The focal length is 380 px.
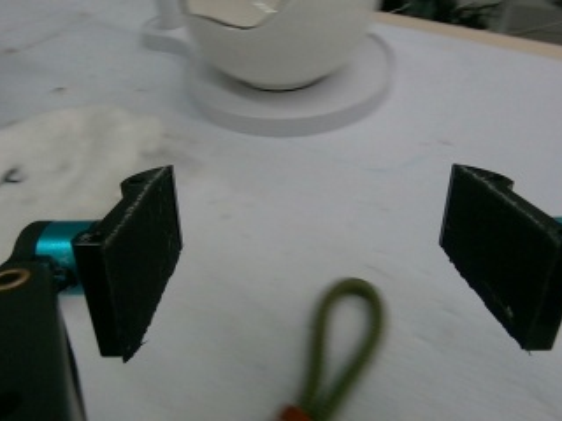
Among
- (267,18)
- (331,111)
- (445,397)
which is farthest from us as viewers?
(331,111)

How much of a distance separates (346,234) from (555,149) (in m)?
0.150

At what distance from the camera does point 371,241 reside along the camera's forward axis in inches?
7.80

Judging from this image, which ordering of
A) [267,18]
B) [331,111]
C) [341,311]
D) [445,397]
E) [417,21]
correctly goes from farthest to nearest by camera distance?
[417,21] > [331,111] > [267,18] > [341,311] > [445,397]

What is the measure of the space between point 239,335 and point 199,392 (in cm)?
2.7

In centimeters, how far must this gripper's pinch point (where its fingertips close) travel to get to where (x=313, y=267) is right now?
8.0

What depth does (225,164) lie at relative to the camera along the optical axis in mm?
247

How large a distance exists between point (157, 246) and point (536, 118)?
27.4 cm

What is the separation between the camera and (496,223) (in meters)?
0.088

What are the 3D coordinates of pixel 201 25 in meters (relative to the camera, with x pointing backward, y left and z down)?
(-0.239, 0.050, -0.117)

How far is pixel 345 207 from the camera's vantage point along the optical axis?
21.5 cm

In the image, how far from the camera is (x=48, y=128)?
0.287m

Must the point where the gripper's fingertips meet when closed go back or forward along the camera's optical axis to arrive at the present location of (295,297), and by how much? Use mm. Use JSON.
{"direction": "forward", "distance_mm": 66}

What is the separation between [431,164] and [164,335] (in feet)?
0.590

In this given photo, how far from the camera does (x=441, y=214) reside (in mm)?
207

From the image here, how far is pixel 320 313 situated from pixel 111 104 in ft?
0.796

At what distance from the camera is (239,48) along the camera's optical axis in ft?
0.767

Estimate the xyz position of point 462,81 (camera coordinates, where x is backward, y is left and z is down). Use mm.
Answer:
(-296, -142, -101)

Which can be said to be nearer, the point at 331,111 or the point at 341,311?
the point at 341,311

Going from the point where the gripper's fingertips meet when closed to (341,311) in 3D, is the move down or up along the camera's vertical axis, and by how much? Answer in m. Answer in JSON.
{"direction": "down", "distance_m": 0.039}

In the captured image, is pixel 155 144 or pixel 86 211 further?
pixel 155 144

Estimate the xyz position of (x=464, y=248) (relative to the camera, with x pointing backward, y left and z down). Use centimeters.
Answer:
(-10.0, -4.8, 1.0)

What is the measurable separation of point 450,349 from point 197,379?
4.14 inches

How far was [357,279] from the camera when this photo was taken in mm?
180

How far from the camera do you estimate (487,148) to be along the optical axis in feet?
0.793

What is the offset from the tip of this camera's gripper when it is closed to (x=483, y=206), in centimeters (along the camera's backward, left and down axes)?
(2.0, -4.1, -0.7)
